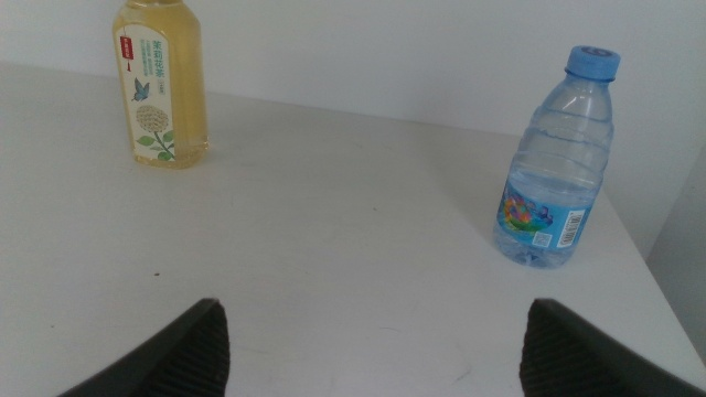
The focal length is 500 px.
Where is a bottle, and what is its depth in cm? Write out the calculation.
Position in the image: (559, 160)
Edge pixels: (520, 262), (605, 50)
Apparent span = √((605 − 520)² + (262 − 50)²) = 228 px
Physical span ≈ 16.5 cm
Distance from the camera = focal length × physical span ÷ apparent span = 500 × 16.5 ÷ 228 = 36.2 cm
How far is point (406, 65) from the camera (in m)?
0.60
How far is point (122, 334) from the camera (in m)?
0.30
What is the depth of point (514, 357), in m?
0.32
